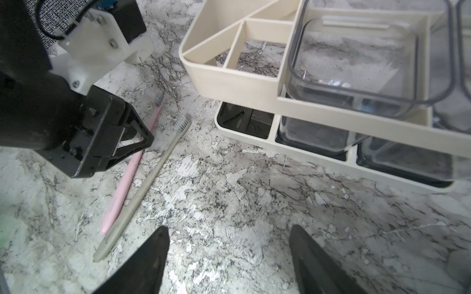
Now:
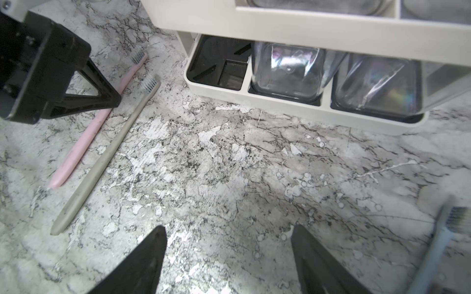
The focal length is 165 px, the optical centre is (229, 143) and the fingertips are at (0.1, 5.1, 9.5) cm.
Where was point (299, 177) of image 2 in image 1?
[323, 228]
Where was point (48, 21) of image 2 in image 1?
[108, 96]
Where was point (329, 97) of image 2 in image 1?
[355, 153]
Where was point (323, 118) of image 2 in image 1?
[349, 171]
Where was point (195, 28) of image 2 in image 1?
[235, 102]
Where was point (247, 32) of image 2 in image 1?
[284, 113]
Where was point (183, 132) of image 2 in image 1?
[211, 172]
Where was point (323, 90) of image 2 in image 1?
[349, 148]
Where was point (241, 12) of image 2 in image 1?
[282, 101]
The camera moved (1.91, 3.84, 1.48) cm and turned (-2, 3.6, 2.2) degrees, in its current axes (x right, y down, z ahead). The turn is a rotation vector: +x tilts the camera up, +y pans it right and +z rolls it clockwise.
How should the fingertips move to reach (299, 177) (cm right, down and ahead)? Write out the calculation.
Match in image 1: (323, 228)
Lens distortion: small, but non-square pixels can throw off triangulation
Depth: about 15.4 cm
Right of the camera: about 6.6 cm
Down from the camera: about 3.0 cm
From the fingertips = (right, down, depth) - fingertips = (6.6, 3.0, 15.4) - (0.1, 5.1, 9.5) = (6.5, -2.1, 5.9) cm
Between the fingers? no
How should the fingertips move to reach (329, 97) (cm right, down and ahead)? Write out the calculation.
Match in image 1: (355, 153)
Lens distortion: small, but non-square pixels can throw off triangulation
Depth: about 15.1 cm
Right of the camera: about 9.2 cm
Down from the camera: about -3.9 cm
From the fingertips = (right, down, depth) - fingertips = (9.2, -3.9, 15.1) - (0.1, 5.1, 9.5) = (9.1, -9.0, 5.6) cm
Between the fingers? no
